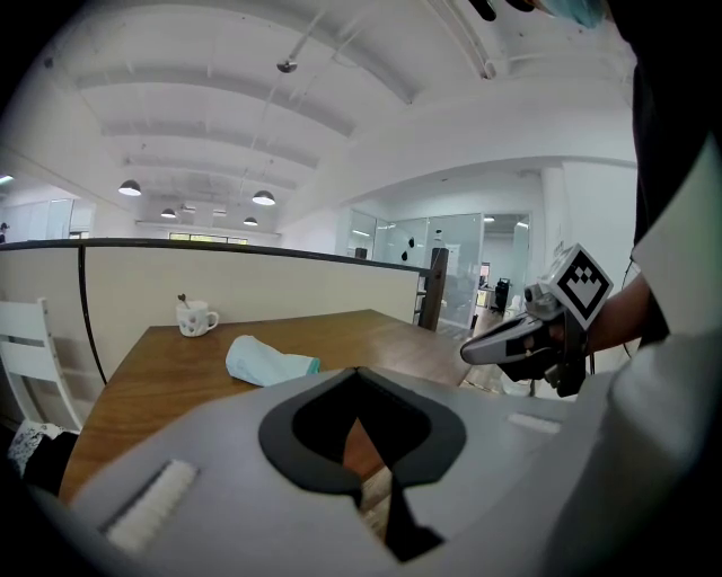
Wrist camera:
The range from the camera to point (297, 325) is 61.6 cm.
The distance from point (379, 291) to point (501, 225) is 415.8 cm.
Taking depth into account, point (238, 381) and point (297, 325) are 34.7 cm apart.
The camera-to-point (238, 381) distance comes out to 27.2 cm.
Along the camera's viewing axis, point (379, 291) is 102.3 cm out.
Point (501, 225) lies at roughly 317.0 cm from the camera.
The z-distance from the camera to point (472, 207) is 301.4 cm.
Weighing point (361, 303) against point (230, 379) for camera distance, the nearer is point (230, 379).
